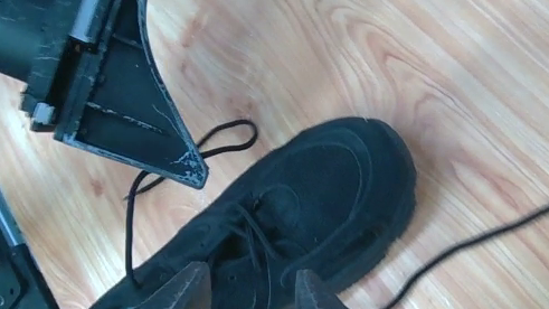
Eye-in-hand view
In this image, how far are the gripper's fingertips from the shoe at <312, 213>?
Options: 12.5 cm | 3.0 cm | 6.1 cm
12.5 cm
